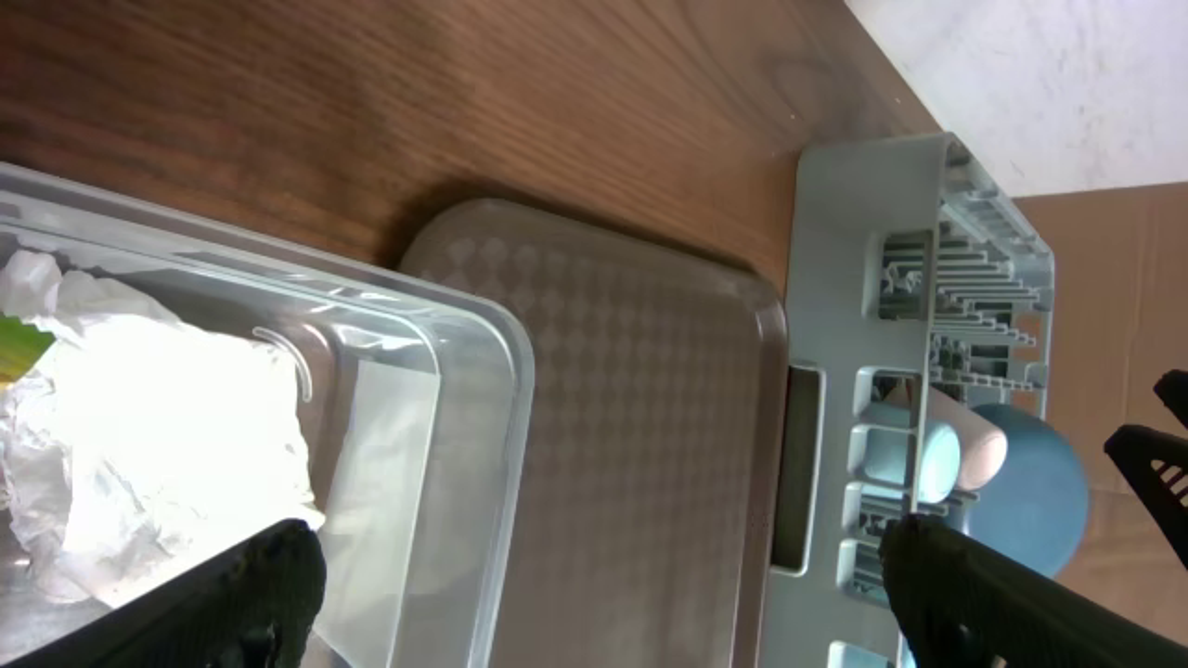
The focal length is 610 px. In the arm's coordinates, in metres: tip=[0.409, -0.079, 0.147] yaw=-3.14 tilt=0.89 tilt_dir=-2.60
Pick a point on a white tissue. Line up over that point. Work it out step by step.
White tissue: at (154, 444)
Going straight down, the gripper lands at: (280, 425)
Error right in the picture ≈ -0.034 m
Error up in the picture ≈ 0.001 m
Picture right, in the arm's axes = (cos(yaw), sin(yaw)) = (cos(-3.14), sin(-3.14)) = (-1.000, -0.002)
Picture up, in the arm's axes = (-sin(yaw), cos(yaw)) = (0.002, -1.000)
Move = error right · picture right + error up · picture up = -0.034 · (-1.000, -0.002) + 0.001 · (0.002, -1.000) = (0.034, -0.001) m
Goal = tip + move = (0.409, -0.079) + (0.034, -0.001) = (0.443, -0.080) m
Length of the move = √(0.034² + (-0.001)²) = 0.034 m
Already lined up (within 0.02 m)? 0.034 ≥ 0.02, so no
